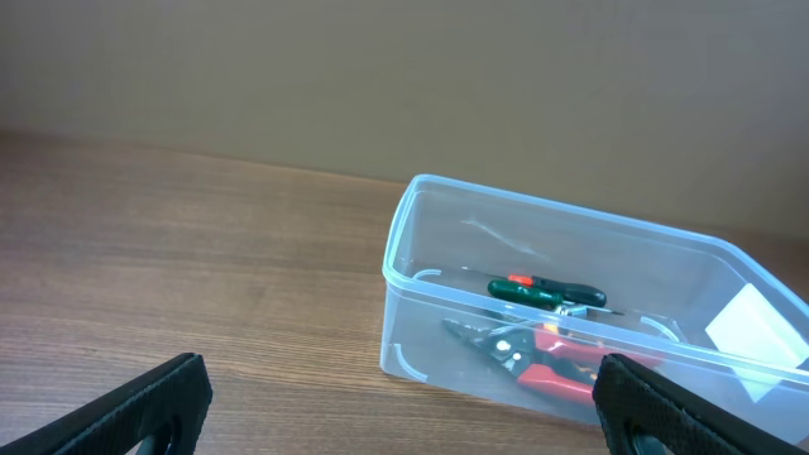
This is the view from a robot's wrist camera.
Prompt: Would the gripper still be short of the white label after advancing 30 cm in the direction it points? Yes or no?
Response: no

Prompt: Camera-to-pliers range?
Response: 29.1 cm

Prompt: Could you tell me how far to the left or right the white label is from the fingers?
Response: 29.4 cm to the right

